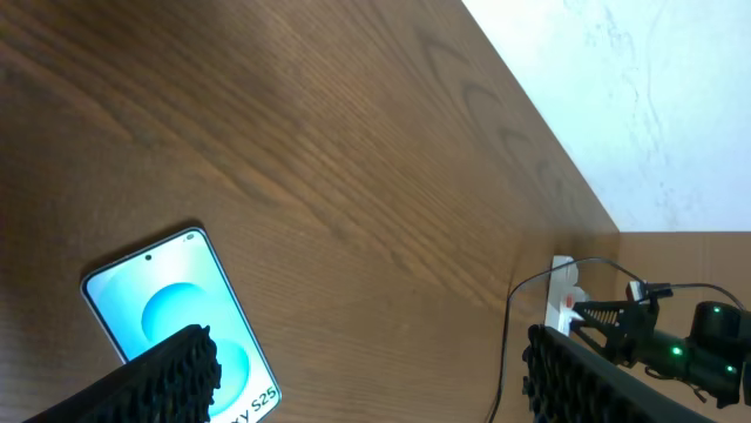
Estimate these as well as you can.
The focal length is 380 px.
Operator: My fingers vs the phone @ (160, 291): how far apart, left to right?
Robot: left by 0.129 m
